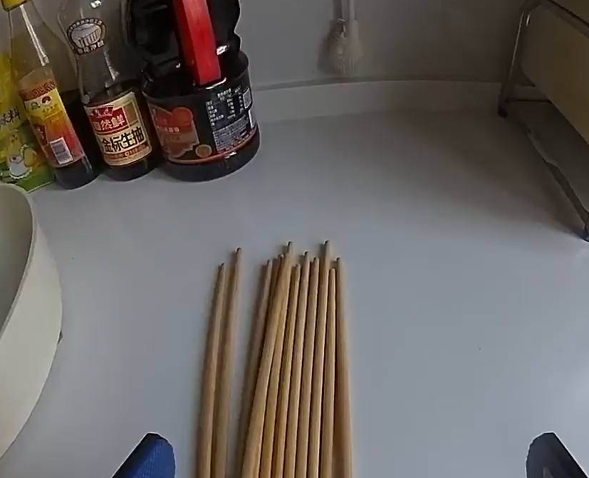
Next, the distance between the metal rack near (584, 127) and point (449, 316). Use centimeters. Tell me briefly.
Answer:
Roughly 22.0 cm.
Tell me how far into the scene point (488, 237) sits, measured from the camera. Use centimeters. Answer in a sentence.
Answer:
Point (488, 237) sits about 34.1 cm away.
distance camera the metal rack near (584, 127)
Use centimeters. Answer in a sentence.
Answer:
I'd estimate 32.2 cm.
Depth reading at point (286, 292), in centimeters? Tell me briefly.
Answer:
Somewhere near 31.4 cm.
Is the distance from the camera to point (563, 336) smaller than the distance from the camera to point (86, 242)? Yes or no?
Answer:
Yes.
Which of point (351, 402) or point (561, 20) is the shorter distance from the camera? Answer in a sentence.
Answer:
I'd say point (351, 402).
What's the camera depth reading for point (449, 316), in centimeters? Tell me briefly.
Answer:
About 29.1 cm from the camera.
